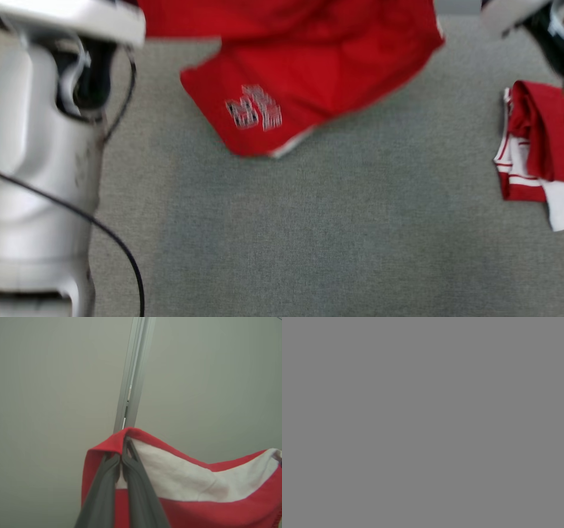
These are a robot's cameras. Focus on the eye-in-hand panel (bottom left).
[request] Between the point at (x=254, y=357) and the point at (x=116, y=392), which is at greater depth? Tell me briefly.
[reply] That's the point at (x=254, y=357).
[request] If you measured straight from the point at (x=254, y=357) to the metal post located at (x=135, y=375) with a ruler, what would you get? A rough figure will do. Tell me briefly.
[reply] About 564 mm apart.
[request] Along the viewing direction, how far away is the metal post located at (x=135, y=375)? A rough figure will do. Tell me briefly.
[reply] 510 mm, roughly.
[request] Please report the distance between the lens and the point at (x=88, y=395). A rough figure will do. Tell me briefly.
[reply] I'd estimate 452 mm.
